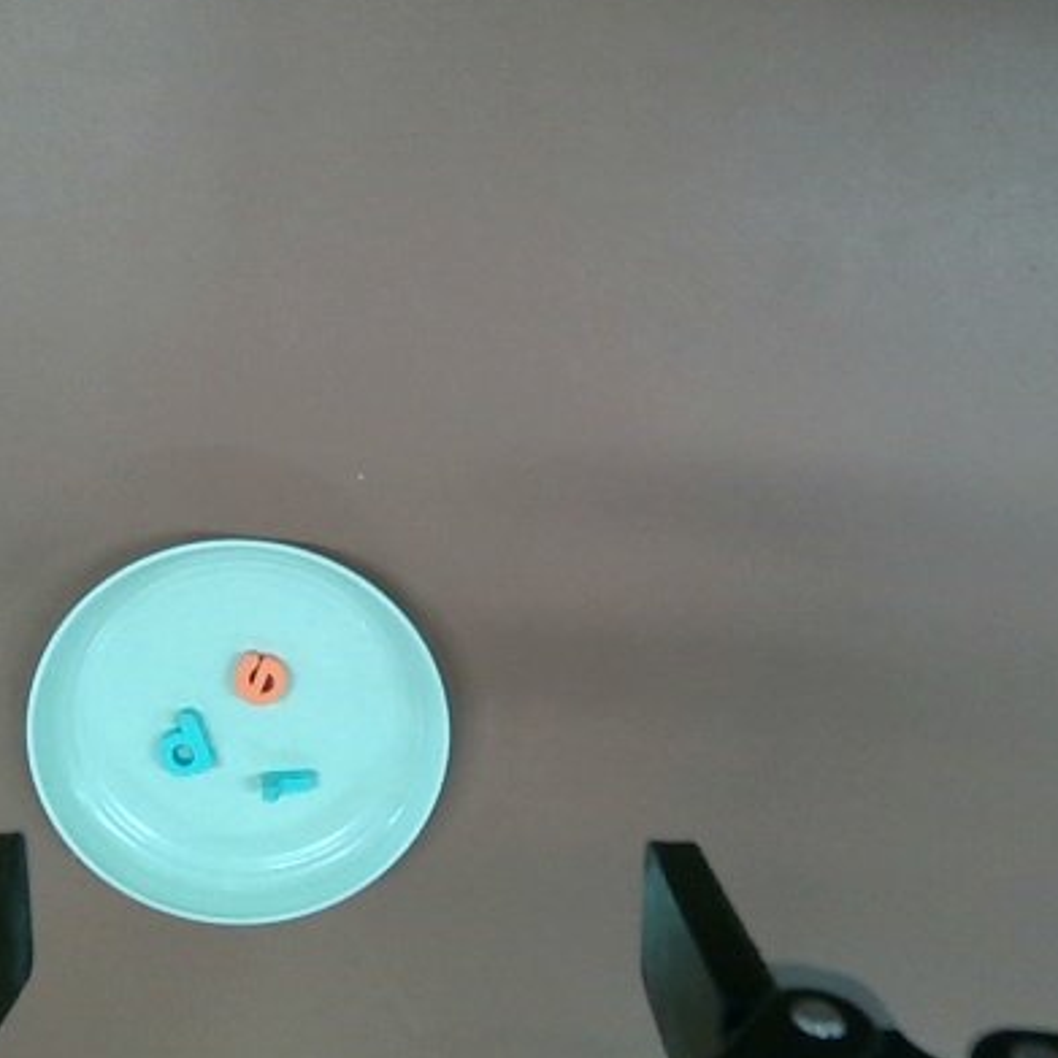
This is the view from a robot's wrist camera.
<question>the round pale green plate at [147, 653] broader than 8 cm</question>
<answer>yes</answer>
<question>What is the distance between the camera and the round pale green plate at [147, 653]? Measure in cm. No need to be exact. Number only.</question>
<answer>50</answer>
